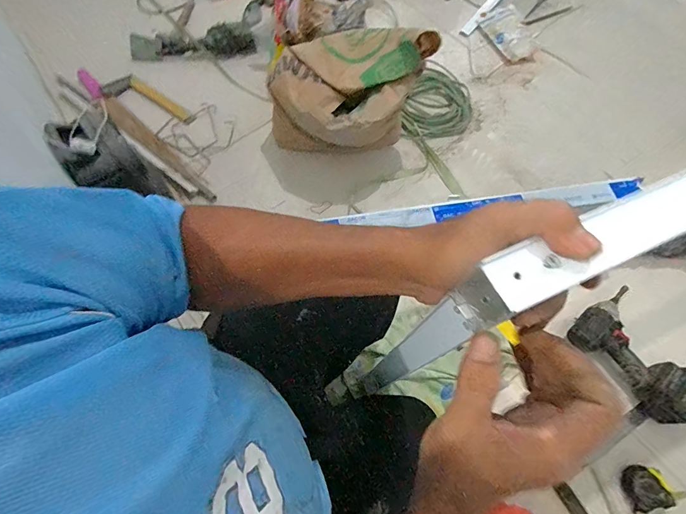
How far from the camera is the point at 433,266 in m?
0.262

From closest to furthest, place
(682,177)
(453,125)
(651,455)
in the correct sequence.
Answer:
(682,177)
(651,455)
(453,125)

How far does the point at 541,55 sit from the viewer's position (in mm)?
1275

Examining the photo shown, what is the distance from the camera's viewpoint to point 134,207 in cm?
28.5

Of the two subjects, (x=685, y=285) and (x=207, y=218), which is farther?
(x=685, y=285)

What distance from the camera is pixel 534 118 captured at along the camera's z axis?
1.183 meters

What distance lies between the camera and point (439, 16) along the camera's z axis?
1368 millimetres

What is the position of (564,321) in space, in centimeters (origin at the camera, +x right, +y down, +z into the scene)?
(50.9, 14.7, 89.7)

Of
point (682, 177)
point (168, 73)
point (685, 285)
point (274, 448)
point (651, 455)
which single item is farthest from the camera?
point (168, 73)

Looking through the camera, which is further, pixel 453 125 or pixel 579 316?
pixel 453 125

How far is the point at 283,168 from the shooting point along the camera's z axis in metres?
1.123

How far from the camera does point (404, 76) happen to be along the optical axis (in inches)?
33.04

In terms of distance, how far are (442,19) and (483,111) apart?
462 mm

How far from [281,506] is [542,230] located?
264mm

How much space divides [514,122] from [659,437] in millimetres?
866

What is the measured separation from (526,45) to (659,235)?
1.293 meters

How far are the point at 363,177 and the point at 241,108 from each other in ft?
1.363

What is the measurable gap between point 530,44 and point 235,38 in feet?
3.177

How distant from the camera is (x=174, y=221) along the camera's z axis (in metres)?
0.318

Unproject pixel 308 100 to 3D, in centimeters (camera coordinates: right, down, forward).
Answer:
(-8.5, -37.8, 90.3)

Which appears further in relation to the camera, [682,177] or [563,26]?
[563,26]

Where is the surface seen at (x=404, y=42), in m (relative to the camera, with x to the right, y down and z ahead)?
(0.138, -0.484, 0.852)

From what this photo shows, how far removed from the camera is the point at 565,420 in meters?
0.244
